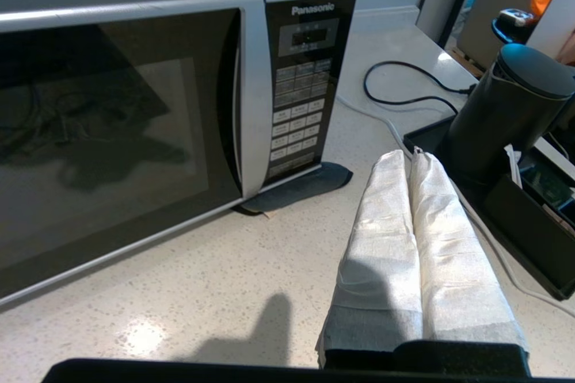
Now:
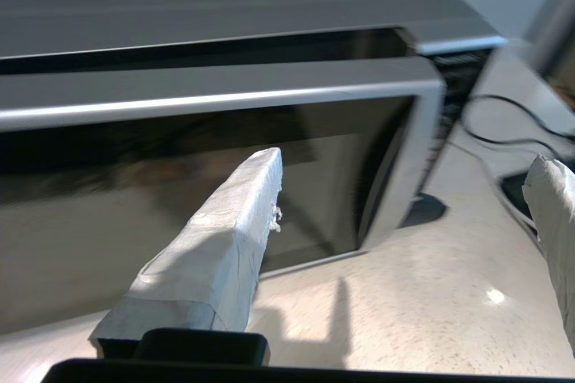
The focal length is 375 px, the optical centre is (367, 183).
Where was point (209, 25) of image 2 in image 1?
out of view
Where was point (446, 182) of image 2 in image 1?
[352, 147]
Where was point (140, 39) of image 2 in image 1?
out of view
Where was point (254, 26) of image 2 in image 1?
out of view
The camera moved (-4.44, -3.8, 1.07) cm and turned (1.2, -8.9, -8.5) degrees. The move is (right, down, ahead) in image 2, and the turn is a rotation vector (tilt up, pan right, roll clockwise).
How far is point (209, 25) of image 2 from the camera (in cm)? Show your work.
Match in image 1: out of view, so can't triangulate
Depth ≈ 22.6 cm
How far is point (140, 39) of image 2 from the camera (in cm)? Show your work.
Match in image 1: out of view, so can't triangulate
Depth ≈ 20.5 cm
